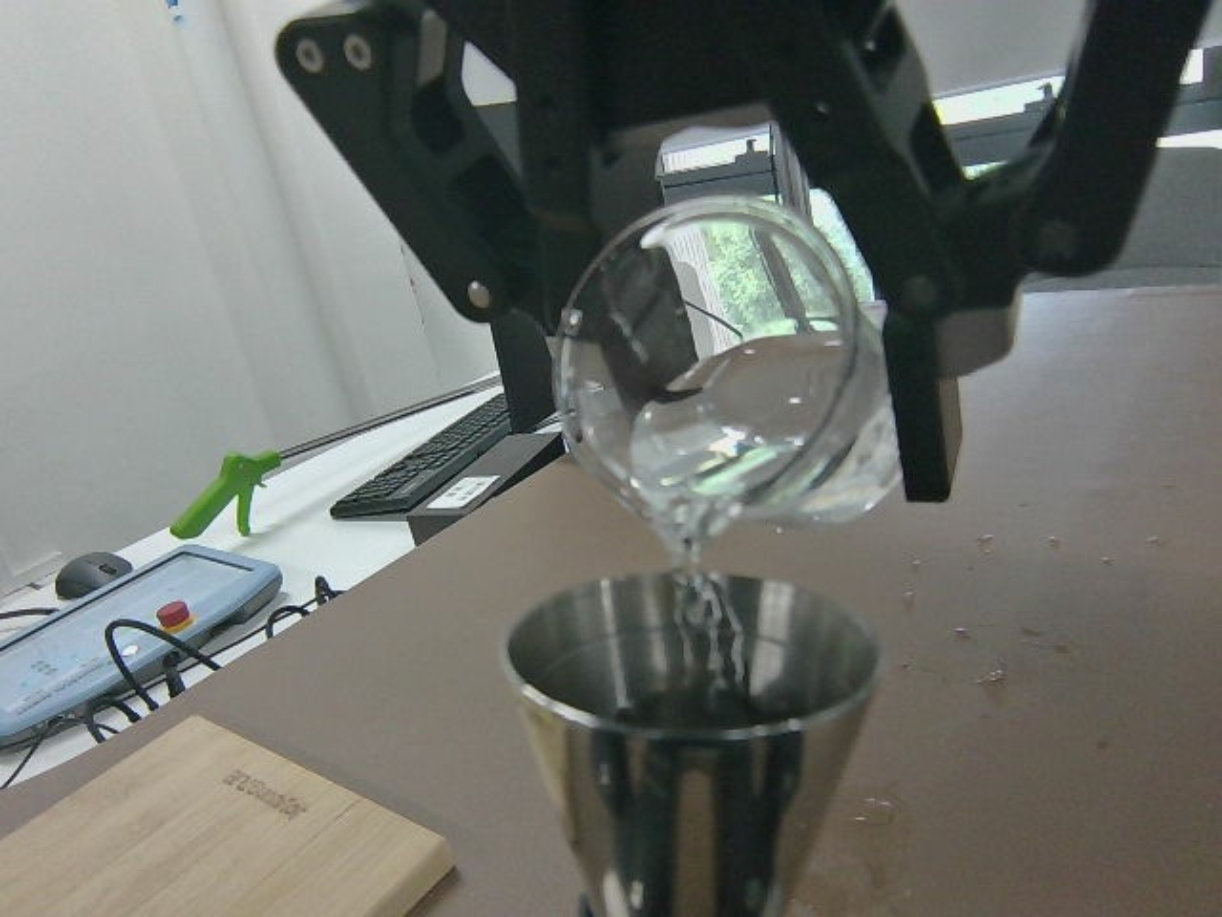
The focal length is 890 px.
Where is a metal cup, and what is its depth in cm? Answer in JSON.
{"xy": [694, 803], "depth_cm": 11.3}
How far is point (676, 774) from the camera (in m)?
0.112
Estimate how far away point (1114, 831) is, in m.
0.356
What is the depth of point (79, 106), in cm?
230.9
